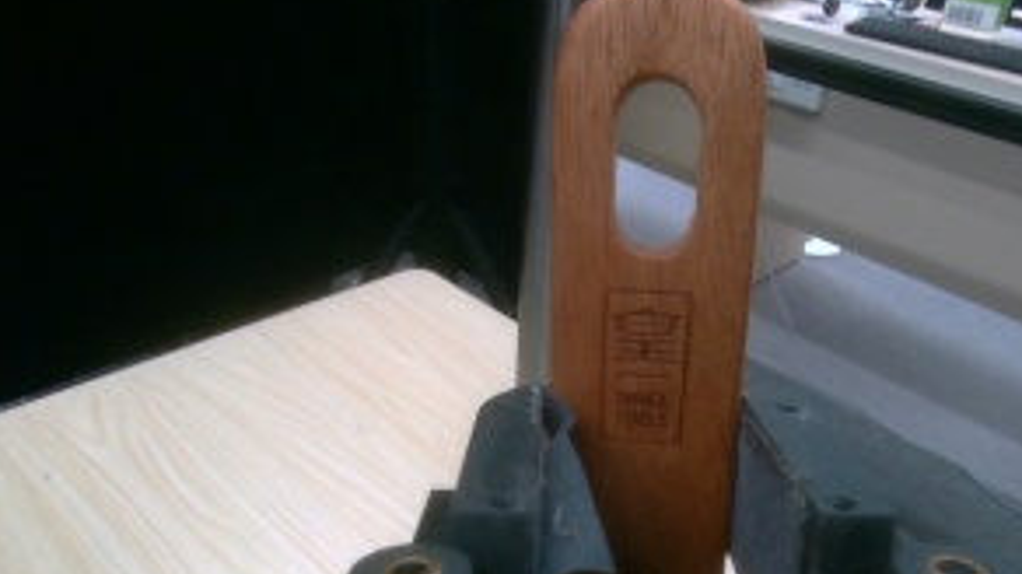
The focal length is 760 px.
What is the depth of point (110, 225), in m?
1.195
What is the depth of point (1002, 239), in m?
1.632
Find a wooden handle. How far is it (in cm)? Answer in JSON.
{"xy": [645, 306], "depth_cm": 9.2}
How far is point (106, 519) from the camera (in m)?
0.492
